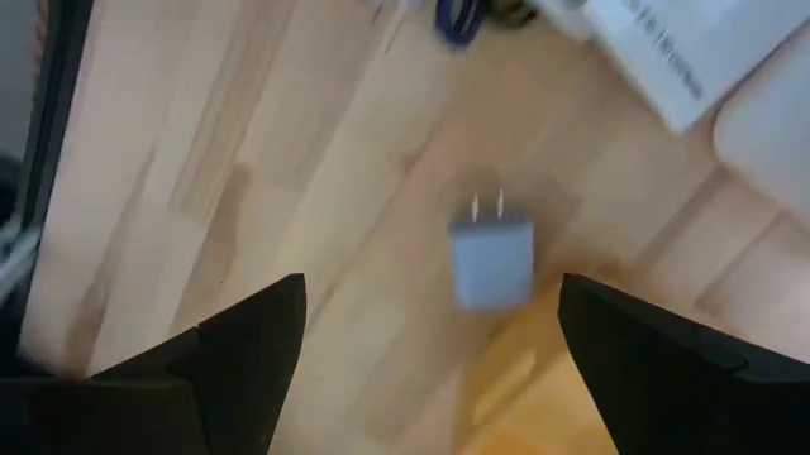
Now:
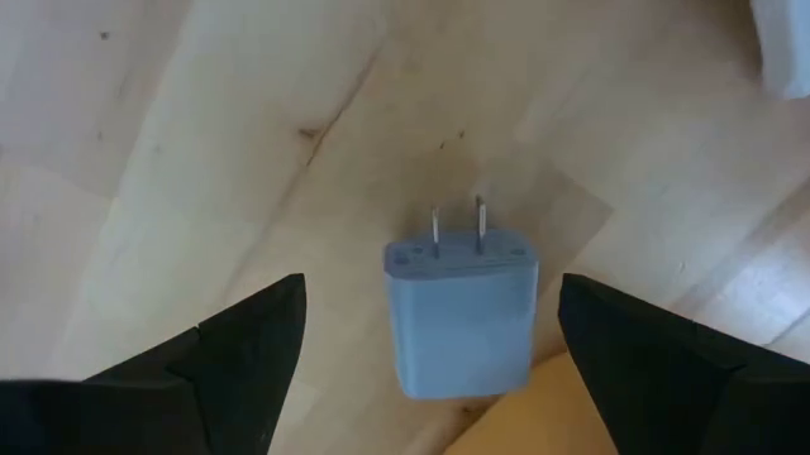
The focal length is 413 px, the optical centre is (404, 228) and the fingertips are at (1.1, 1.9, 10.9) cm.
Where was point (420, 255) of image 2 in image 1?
[469, 225]
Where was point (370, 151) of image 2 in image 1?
[440, 168]
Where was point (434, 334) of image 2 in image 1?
[476, 271]
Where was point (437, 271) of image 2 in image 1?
[477, 231]
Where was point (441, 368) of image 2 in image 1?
[482, 288]
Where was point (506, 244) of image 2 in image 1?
[516, 218]
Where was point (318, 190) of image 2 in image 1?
[412, 190]
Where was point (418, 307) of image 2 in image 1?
[467, 251]
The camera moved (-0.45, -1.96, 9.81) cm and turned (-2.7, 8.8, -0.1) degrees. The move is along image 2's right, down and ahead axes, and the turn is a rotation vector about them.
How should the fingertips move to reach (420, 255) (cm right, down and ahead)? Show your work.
In image 1: (469, 225)
Lens distortion: small
With the camera's turn undone = (469, 225) rotated by (2.7, -8.8, 0.1) degrees = (405, 206)
Parallax in y = 206 - 255 = -49 px
Pixels from centre = 206 - 228 = -22 px
Depth = (focal length * move down - pixels from centre * move ahead) / parallax = (413 * (-1.96) - (-22) * 9.81) / (-49) = (-809.48 - (-215.82)) / (-49) = -593.66 / (-49) = 12.1 cm
Right of the camera = (x - centre x) * depth / focal length = (420 - 404) * 12.1 / 413 = 0.5 cm
Down from the camera = (y - centre y) * depth / focal length = (255 - 228) * 12.1 / 413 = 0.8 cm
Offset = (right, down, depth) - fingertips = (0.5, 0.8, 12.1) - (1.1, 1.9, 10.9) = (-0.6, -1.1, 1.2) cm
If I closed now, would that point be between the fingertips? maybe
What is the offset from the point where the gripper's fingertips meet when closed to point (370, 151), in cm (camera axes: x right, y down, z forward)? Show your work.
In image 1: (440, 168)
Lens distortion: small
With the camera's turn undone = (440, 168) rotated by (2.7, -8.8, 0.1) degrees = (377, 148)
Parallax in x = 377 - 370 = 7 px, too small to triangulate
Estimated depth: about 11.9 cm
Right of the camera = (x - centre x) * depth / focal length = (370 - 404) * 11.9 / 413 = -1.0 cm
Down from the camera = (y - centre y) * depth / focal length = (151 - 228) * 11.9 / 413 = -2.2 cm
Offset = (right, down, depth) - fingertips = (-1.0, -2.2, 11.9) - (1.1, 1.9, 10.9) = (-2.1, -4.1, 1.0) cm
If I closed now, would that point be between the fingertips? no
